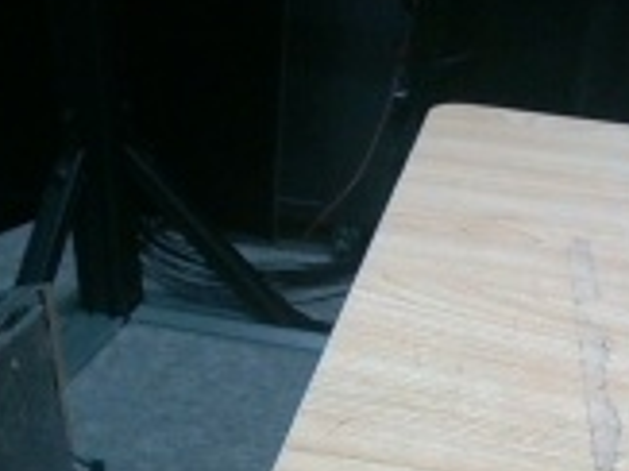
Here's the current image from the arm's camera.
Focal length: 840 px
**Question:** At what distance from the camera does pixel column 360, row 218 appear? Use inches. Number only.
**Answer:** 50.0

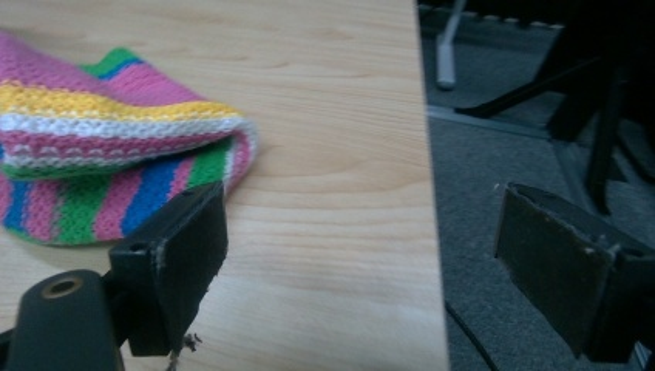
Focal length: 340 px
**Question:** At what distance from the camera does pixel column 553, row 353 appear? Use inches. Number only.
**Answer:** 28.3

